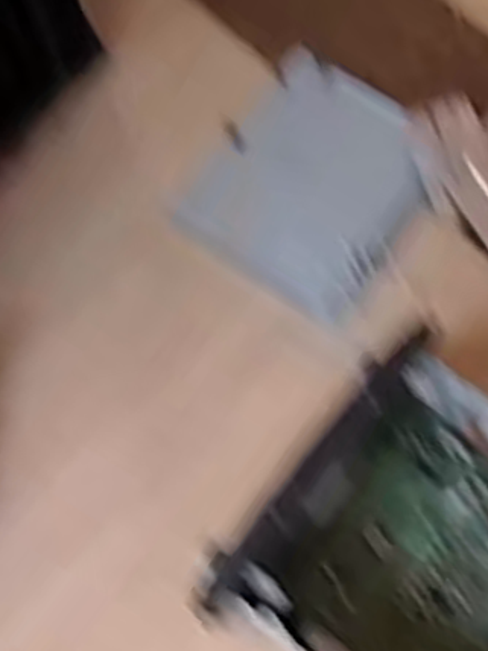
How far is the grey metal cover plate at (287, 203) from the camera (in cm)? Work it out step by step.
Opposite edges: (384, 94), (251, 277)
Actual size ≈ 17.0 cm
Size in pixels = sqrt((384 - 251)^2 + (277 - 94)^2) = 226 px
Focal length ≈ 1030 px
Depth = focal length * actual size / size in pixels = 1030 * 17.0 / 226 = 77.5 cm
